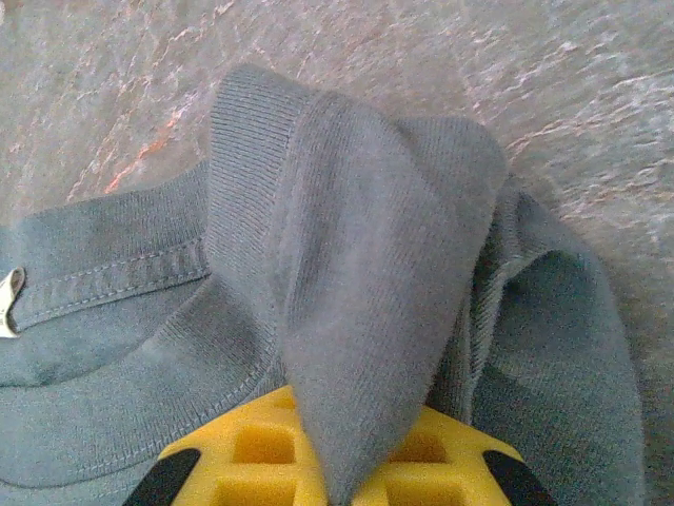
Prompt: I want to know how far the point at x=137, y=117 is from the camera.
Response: 20.7 centimeters

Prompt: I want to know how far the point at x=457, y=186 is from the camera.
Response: 7.6 centimeters

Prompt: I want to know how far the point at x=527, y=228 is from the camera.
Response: 8.5 centimeters

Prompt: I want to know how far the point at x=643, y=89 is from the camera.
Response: 8.3 centimeters

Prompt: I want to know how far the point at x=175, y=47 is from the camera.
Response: 19.0 centimeters

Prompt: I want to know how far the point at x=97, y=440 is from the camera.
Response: 11.2 centimeters

